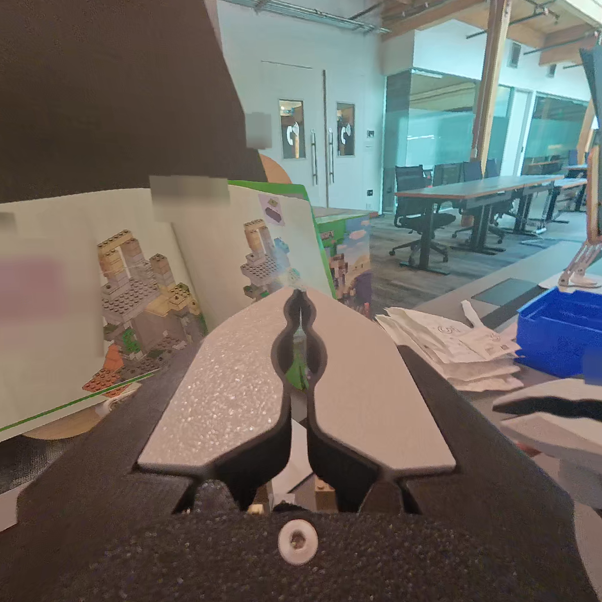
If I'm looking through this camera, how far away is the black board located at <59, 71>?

Close to 12.3in.

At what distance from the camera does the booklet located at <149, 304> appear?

It's 12.0in away.

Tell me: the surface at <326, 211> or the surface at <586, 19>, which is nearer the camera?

The surface at <326, 211> is nearer the lens.

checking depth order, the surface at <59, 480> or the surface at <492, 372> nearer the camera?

Closer: the surface at <59, 480>

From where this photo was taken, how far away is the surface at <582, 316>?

25.9in.

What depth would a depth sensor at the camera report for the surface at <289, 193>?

Roughly 16.7in.

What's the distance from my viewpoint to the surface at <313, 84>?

Approximately 196.9in.

